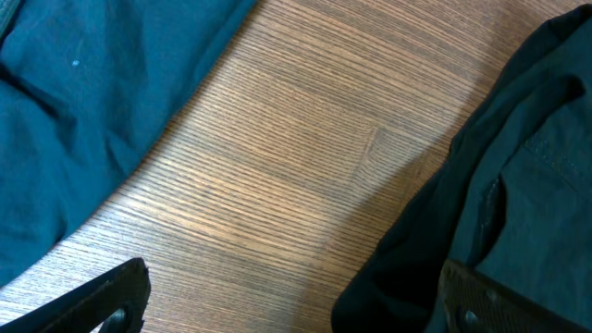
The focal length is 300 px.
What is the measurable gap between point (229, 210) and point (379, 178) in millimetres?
91

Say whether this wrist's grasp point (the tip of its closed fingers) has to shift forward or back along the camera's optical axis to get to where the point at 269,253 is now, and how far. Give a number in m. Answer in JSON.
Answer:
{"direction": "forward", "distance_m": 0.082}

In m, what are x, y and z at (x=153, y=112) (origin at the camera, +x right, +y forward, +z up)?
(-0.068, 0.141, 0.026)

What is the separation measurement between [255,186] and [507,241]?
0.544ft

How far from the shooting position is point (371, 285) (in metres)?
0.173

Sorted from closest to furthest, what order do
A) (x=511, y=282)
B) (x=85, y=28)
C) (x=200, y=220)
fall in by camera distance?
(x=85, y=28)
(x=200, y=220)
(x=511, y=282)

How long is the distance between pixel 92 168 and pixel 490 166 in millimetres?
212

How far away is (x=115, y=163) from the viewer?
5.55 inches

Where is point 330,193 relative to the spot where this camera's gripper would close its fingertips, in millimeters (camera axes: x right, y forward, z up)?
(21, 83, 18)

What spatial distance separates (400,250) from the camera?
17.3 cm

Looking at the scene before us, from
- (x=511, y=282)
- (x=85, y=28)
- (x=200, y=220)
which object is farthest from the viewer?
(x=511, y=282)

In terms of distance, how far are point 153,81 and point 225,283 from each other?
0.116 metres

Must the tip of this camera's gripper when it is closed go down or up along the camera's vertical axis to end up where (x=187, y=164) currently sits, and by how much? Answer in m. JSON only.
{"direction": "up", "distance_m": 0.035}

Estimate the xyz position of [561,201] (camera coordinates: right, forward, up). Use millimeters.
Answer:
(178, 199, -23)

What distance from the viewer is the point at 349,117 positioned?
0.574 ft

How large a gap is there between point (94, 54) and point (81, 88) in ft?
0.053

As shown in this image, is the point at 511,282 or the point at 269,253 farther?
the point at 511,282

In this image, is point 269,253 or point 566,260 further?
point 566,260

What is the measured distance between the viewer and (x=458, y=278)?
84mm

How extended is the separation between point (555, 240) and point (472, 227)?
0.081 meters

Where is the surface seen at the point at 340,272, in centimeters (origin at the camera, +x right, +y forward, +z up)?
(2.8, 18.6, -6.5)

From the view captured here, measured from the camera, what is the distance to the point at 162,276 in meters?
0.168

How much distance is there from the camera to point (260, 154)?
0.169m

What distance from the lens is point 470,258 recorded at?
0.179 m

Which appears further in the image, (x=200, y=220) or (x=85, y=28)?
(x=200, y=220)

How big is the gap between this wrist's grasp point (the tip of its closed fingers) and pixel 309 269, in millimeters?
92

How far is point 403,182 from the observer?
0.610ft
